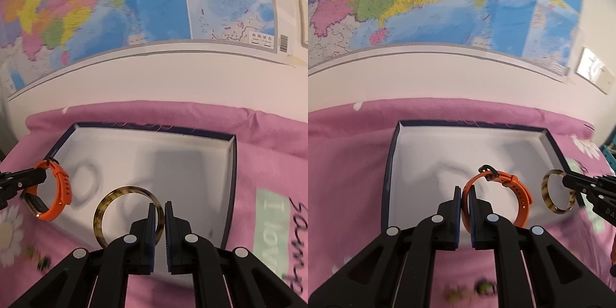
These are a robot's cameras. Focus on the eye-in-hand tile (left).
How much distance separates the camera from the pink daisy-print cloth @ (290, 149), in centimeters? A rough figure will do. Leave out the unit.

21

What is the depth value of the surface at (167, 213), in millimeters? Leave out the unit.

103

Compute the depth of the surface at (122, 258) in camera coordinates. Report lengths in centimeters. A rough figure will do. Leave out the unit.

6

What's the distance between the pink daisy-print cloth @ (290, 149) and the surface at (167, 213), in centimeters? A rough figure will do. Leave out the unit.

26

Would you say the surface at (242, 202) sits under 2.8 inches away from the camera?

Nope

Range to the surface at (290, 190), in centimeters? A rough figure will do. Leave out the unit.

15

